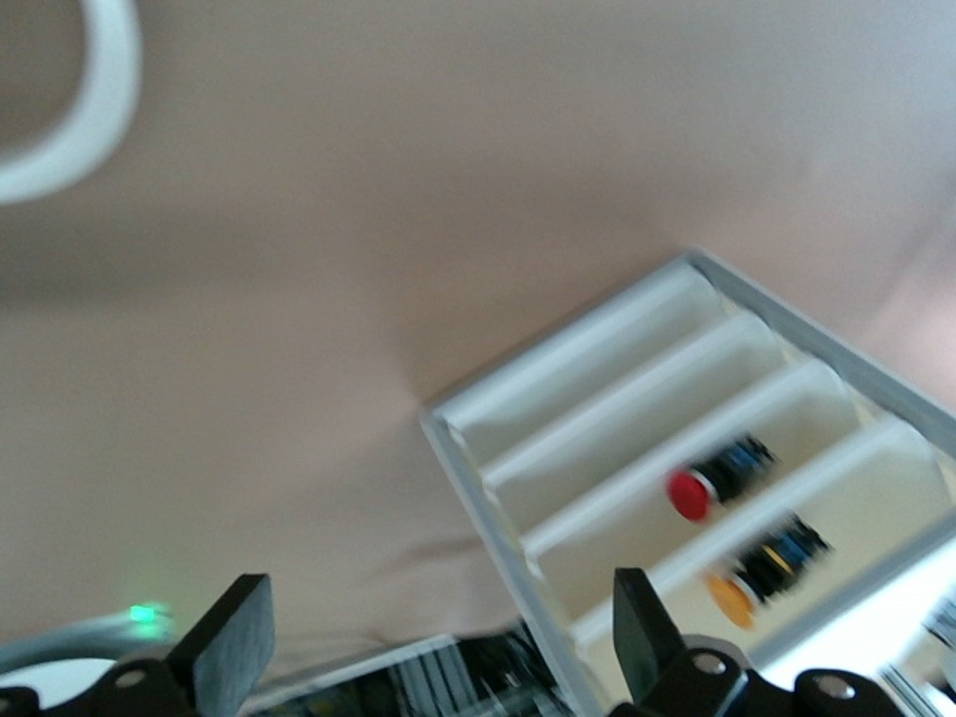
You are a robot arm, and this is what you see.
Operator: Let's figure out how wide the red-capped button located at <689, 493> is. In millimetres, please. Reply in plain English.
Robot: To grasp the red-capped button located at <689, 493>, the gripper must open about 34 mm.
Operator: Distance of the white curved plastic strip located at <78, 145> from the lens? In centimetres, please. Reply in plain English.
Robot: The white curved plastic strip located at <78, 145> is at a depth of 27.2 cm.
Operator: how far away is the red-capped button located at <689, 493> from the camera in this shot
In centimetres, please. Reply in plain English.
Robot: Along the camera's viewing axis, the red-capped button located at <689, 493> is 41.0 cm out.
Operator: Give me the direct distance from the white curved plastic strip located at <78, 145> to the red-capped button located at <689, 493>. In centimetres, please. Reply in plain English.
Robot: Measured in 3D, the distance from the white curved plastic strip located at <78, 145> to the red-capped button located at <689, 493> is 41.5 cm.
